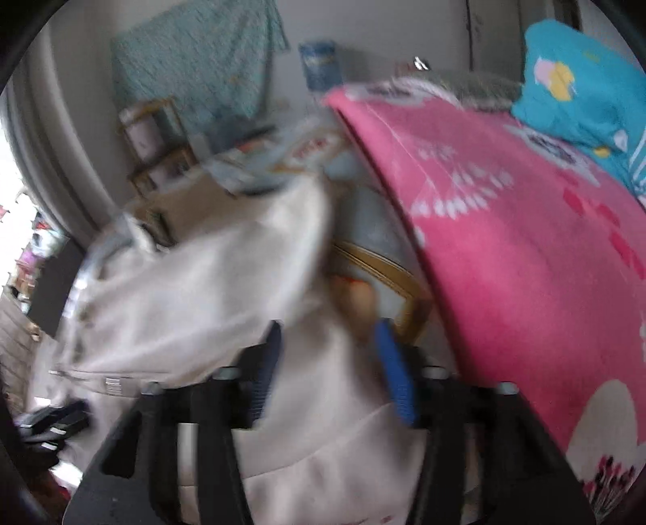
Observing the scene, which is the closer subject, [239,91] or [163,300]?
[163,300]

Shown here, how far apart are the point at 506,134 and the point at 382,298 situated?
455 millimetres

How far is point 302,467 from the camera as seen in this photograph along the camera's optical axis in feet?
0.396

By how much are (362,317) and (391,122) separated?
1.199ft

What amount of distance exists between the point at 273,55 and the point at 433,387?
1.969m

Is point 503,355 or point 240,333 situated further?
point 240,333

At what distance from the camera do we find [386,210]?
0.840 ft

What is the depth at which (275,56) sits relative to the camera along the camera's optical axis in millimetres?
1269

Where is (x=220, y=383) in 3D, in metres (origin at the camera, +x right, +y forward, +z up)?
(-0.035, 0.069, -0.039)

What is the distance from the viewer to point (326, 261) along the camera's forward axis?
21.6 centimetres

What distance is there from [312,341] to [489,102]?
0.710 meters

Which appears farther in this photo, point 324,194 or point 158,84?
point 158,84

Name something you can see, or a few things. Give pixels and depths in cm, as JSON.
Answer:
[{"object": "pink patterned blanket", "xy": [504, 242], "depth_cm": 18.4}, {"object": "patterned bedsheet", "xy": [380, 238], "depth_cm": 22.8}]

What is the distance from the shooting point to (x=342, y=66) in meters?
1.402

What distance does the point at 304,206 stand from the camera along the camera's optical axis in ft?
0.867

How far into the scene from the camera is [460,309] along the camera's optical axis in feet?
0.591

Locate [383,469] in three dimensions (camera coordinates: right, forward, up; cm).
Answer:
(3.2, 10.7, -12.1)

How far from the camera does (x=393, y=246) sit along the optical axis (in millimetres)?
220
